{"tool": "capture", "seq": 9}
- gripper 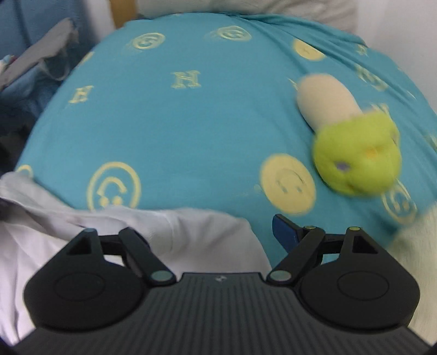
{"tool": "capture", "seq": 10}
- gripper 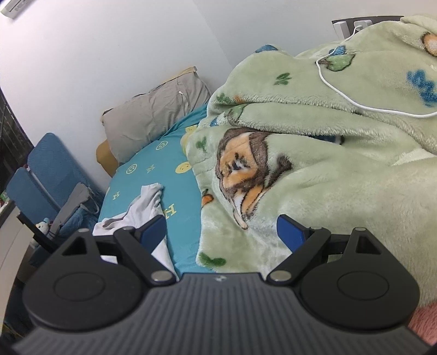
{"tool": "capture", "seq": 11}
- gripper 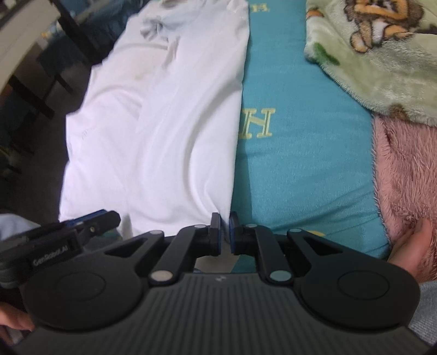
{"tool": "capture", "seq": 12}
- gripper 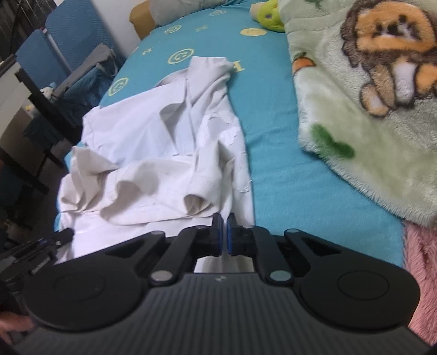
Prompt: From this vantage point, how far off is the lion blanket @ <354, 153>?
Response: 0.162m.

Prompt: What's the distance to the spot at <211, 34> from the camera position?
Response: 0.505m.

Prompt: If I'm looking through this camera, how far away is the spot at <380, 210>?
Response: 0.148m.

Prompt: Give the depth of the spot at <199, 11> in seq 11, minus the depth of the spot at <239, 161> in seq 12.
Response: 0.153m.

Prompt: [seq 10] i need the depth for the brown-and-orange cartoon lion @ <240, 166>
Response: 0.320m.

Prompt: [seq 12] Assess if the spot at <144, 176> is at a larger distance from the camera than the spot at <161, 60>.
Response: No.

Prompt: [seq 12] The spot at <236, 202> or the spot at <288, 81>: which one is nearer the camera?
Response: The spot at <236, 202>.

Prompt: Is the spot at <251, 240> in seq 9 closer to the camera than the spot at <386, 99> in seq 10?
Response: Yes.

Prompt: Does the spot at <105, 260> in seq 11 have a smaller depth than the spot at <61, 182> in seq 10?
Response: Yes.

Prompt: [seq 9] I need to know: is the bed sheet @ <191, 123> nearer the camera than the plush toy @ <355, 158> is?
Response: No.

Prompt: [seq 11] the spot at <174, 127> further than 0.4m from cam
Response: No.

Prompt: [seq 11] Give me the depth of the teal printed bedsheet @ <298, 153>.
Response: 0.225m.

